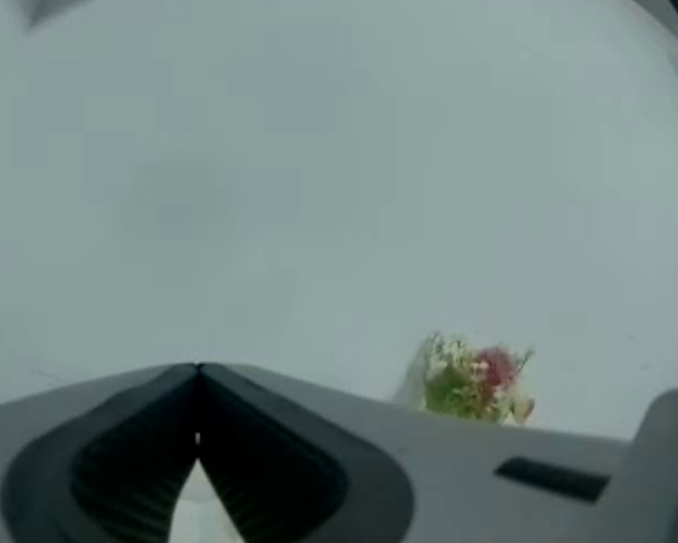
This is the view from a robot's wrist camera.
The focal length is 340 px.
Operator: Please determine how far apart point (120, 39) and point (185, 95) are. I need it in cm. Leave out the unit.
Robot: 20.2
Operator: So is point (86, 353) further from the camera than 18 cm, would you say?
Robot: yes
Operator: How far back from the lens is point (120, 39), in cm? Leave out the unit.
Robot: 45.8
Operator: is point (266, 243) further away than 20 cm from cam
Robot: yes
Operator: distance camera point (185, 95)
I need it in cm. Leave out the unit.
Robot: 49.9
Operator: Range to point (364, 321), in cm? Leave out the unit.
Robot: 58.2
Operator: How far is point (349, 160) from where the picture was taken, in cm? Leave out the unit.
Robot: 59.3
Operator: Tell me the distance from the viewpoint to point (115, 252). I need it in cm. Leave out the unit.
Robot: 45.0
